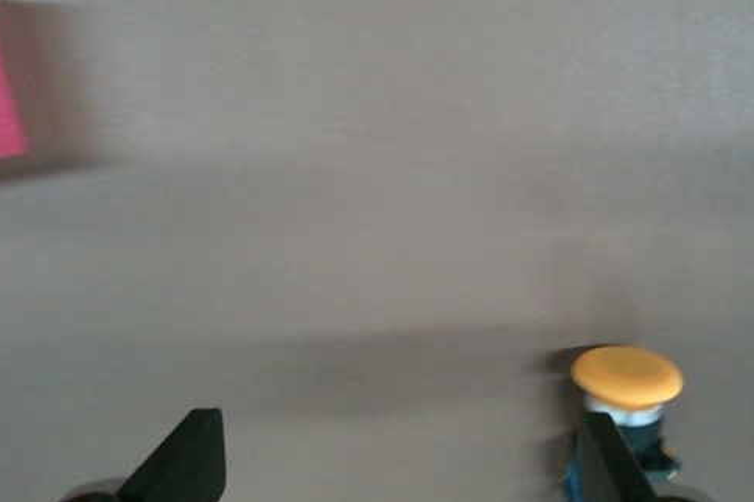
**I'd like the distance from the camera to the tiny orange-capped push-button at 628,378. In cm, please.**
Depth: 22.2 centimetres.

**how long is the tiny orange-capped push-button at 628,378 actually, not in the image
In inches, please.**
Around 1.6 inches long.

